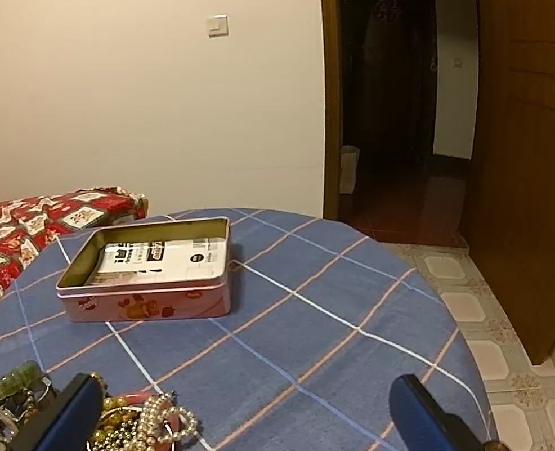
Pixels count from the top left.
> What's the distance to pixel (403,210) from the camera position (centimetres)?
Estimated at 213.7 cm.
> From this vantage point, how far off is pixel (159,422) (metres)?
Looks like 0.207 m.
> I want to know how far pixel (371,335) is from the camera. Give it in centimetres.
31.4 cm from the camera.
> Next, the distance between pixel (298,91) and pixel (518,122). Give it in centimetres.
Approximately 95.6 cm.
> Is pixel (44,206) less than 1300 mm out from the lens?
yep
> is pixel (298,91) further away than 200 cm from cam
nope
